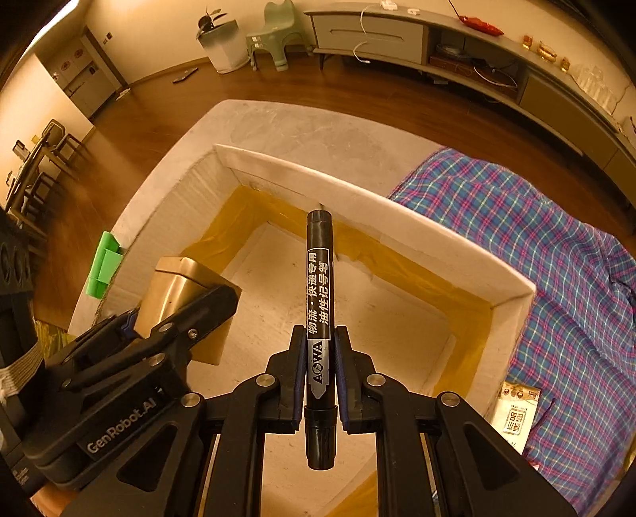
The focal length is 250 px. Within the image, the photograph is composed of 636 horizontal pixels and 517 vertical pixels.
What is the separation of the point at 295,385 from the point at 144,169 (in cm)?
171.4

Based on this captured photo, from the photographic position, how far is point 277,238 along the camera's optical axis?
24.5cm

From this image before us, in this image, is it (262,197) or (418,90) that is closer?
(262,197)

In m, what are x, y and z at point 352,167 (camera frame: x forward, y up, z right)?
(0.273, 0.123, 0.042)

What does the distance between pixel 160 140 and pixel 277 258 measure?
5.630 feet

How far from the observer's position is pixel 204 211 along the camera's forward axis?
178mm

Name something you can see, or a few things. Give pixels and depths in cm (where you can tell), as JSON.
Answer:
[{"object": "black marker", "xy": [318, 302], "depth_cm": 10.6}, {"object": "plaid cloth", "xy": [557, 247]}, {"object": "open box", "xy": [402, 223], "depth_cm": 10.8}]

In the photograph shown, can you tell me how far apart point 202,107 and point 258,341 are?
177.9 cm

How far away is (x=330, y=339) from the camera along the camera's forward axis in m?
0.104

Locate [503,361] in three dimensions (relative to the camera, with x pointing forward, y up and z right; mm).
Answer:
(85, -44, 89)

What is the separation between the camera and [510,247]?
0.193 meters

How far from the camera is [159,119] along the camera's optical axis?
4.680 ft

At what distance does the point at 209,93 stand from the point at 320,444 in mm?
2069

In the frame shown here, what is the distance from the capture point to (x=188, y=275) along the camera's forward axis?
4.45 inches

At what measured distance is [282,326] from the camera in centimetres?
21.6

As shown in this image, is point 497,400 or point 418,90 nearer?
point 497,400

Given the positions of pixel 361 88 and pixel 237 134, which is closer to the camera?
pixel 237 134

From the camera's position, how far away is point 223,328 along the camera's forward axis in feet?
0.424
